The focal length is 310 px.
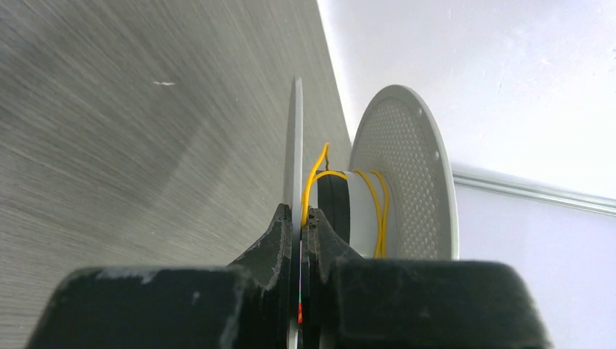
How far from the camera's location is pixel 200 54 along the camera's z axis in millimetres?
323

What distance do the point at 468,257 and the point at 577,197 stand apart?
31.6 cm

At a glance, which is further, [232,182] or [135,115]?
[232,182]

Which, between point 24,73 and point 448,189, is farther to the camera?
point 24,73

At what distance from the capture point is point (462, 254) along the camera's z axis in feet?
2.689

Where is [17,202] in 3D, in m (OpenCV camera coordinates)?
(-0.191, 0.018, 0.205)

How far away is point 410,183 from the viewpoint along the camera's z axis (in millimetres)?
162

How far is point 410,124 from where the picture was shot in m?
0.170

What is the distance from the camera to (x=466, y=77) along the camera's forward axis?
608 mm

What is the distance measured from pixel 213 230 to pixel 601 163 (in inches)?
32.62

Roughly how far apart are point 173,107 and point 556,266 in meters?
0.910

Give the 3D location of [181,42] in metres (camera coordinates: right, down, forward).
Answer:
(-0.121, -0.127, 0.298)

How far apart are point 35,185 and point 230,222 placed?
244 mm

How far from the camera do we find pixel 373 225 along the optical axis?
191 mm

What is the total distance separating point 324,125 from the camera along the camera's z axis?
0.686 meters

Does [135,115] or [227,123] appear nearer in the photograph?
[135,115]

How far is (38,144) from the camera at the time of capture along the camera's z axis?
0.685 feet
